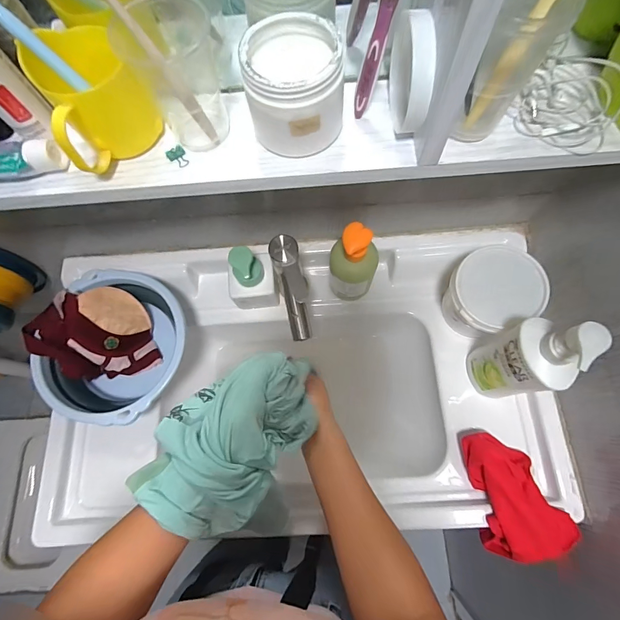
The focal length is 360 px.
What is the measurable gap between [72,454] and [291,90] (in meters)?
0.627

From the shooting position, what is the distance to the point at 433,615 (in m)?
0.300

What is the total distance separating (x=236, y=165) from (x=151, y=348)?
417 mm

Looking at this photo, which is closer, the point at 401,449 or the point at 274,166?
the point at 274,166

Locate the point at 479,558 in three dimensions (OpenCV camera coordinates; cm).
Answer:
(47.1, 69.3, 97.8)

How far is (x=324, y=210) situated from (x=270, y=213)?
93 mm

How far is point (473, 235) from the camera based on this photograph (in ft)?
1.996

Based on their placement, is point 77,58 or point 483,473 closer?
point 77,58

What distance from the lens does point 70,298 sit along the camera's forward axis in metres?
0.532

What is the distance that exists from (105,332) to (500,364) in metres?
0.581

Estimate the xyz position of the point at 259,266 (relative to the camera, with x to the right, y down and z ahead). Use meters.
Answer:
(-0.079, -0.068, 0.556)

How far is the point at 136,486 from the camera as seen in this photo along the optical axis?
0.327m

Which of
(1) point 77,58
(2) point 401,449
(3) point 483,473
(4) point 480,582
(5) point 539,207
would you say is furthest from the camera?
(4) point 480,582

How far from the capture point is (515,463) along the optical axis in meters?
0.514

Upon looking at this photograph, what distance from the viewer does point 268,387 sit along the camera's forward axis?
357 millimetres

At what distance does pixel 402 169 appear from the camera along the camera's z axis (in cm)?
30.8

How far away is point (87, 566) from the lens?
0.300m

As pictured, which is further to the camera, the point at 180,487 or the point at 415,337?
the point at 415,337

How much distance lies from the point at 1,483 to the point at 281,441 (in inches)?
59.06

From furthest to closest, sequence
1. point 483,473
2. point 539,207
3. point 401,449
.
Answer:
point 401,449, point 539,207, point 483,473

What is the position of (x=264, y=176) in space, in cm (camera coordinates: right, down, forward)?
(-3.8, -11.5, 30.7)

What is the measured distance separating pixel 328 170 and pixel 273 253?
200 mm

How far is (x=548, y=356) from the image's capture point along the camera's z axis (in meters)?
0.404
